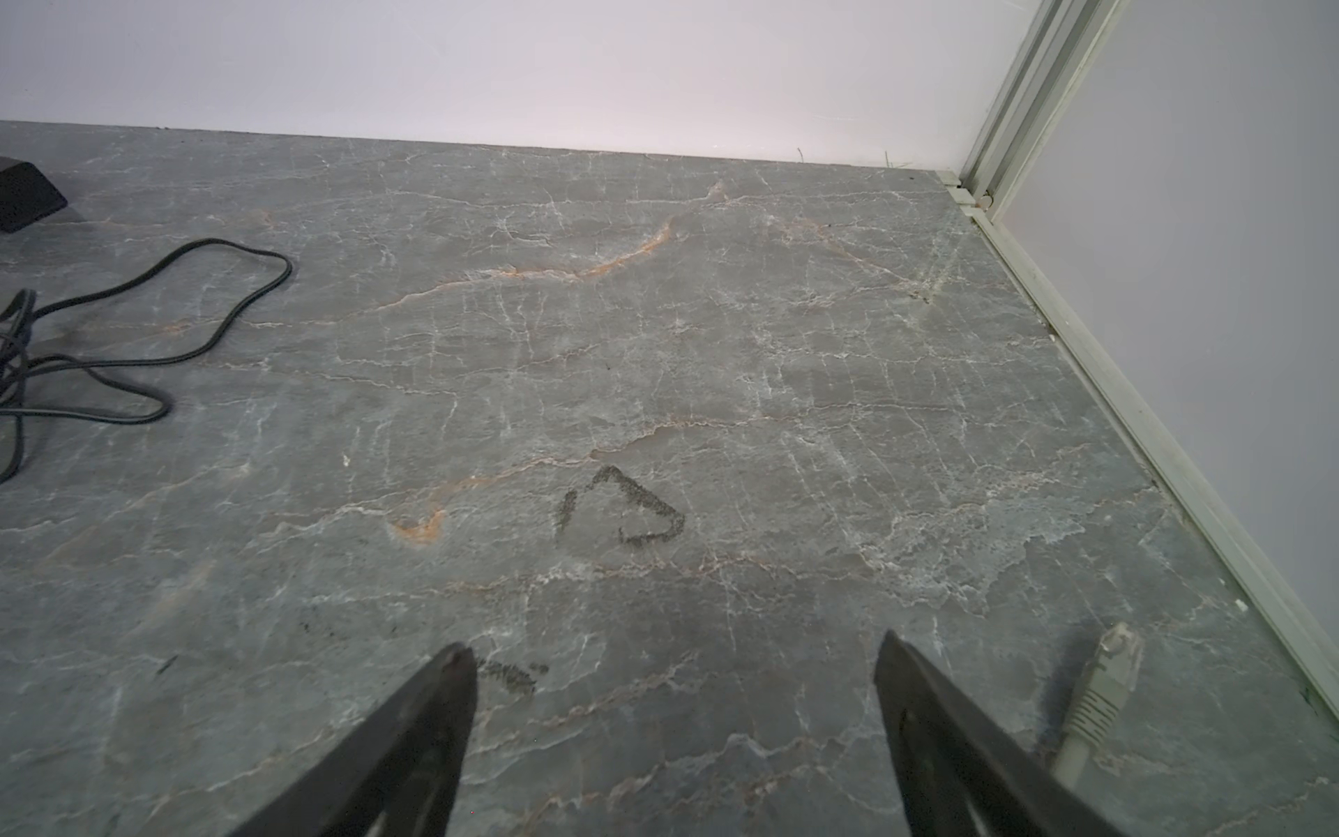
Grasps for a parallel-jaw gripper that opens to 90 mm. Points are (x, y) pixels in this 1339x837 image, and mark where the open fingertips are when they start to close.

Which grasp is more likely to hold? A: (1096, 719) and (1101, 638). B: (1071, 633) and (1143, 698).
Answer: B

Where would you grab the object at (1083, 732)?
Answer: [[1046, 635], [1153, 727]]

